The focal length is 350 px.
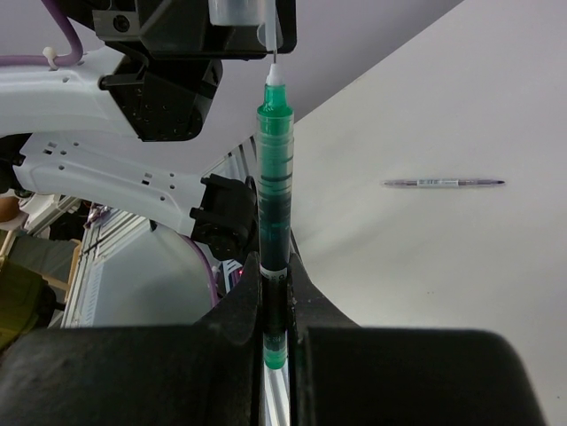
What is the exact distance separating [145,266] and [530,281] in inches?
25.28

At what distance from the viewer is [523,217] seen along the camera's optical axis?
346 millimetres

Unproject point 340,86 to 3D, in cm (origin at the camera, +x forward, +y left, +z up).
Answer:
(70.4, -12.0, 25.9)

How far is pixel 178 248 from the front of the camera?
67.2 cm

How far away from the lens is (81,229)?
1.33 metres

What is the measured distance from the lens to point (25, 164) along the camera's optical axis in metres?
0.35

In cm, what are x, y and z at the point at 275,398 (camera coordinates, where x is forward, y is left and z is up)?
(39.8, 0.7, -21.2)

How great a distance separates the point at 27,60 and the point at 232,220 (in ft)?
0.78

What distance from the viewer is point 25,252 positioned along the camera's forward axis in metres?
3.99

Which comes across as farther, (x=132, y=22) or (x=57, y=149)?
(x=57, y=149)

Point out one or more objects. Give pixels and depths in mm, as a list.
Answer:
- green pen [274,177]: 94 mm
- table [478,98]: 454 mm

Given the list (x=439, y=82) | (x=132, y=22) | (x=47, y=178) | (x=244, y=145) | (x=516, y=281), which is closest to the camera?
(x=132, y=22)

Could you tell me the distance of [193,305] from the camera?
1.844ft

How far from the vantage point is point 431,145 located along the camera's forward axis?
458 mm

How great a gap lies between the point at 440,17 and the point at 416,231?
414 mm

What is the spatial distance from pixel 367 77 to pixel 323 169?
0.20 metres

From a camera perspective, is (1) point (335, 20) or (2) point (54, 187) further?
(1) point (335, 20)

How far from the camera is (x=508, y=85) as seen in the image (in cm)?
43.7
